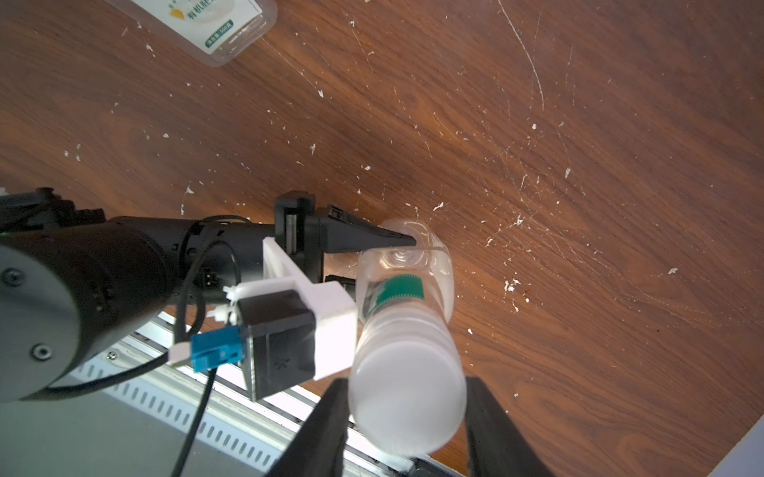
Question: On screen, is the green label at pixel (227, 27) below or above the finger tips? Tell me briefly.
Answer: In the picture, the green label at pixel (227, 27) is above the finger tips.

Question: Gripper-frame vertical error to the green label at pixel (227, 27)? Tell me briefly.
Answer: You'd move 5.4 inches up.

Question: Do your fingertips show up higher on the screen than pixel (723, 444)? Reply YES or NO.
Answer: YES.

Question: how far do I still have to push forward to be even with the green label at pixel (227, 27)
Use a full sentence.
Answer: In the pointing direction, the distance still to close between the jaws and the green label at pixel (227, 27) is 8.3 inches.

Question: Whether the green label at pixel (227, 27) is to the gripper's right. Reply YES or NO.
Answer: NO.

